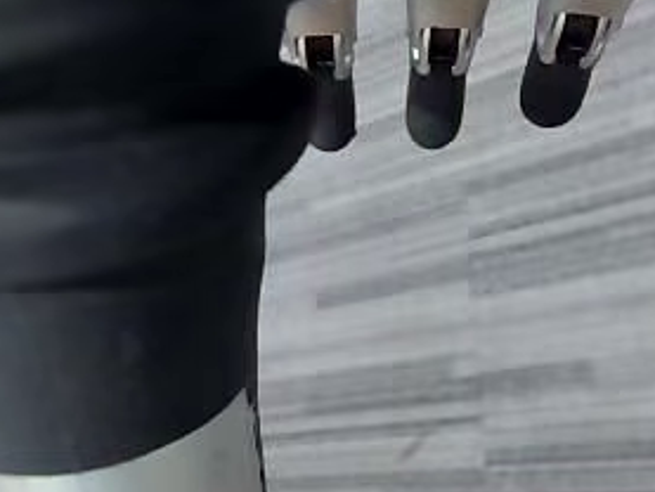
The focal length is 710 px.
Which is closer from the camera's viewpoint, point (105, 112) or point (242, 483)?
point (105, 112)

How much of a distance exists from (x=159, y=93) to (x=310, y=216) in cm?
92.0

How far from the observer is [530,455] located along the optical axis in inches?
26.90

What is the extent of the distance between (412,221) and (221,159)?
805mm

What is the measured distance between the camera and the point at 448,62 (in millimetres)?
172

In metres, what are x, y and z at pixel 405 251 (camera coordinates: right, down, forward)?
(0.093, 0.007, 0.848)

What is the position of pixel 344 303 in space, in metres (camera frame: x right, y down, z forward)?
(0.021, 0.073, 0.894)

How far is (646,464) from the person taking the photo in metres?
0.61

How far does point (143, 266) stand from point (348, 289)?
842mm

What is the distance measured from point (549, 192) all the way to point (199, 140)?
2.390 feet

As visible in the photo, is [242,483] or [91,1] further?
[242,483]

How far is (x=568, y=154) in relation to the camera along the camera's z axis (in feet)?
2.40

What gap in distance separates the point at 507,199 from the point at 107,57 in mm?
755

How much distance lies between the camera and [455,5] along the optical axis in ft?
0.48

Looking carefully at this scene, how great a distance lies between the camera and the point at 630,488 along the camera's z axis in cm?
61.4

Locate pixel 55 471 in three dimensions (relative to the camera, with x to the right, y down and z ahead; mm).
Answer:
(-22, 18, 59)

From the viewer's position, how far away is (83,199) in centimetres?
5.0

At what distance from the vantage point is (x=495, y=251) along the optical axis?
2.508 feet

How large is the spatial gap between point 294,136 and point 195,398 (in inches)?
0.95

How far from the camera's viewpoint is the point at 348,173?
36.98 inches
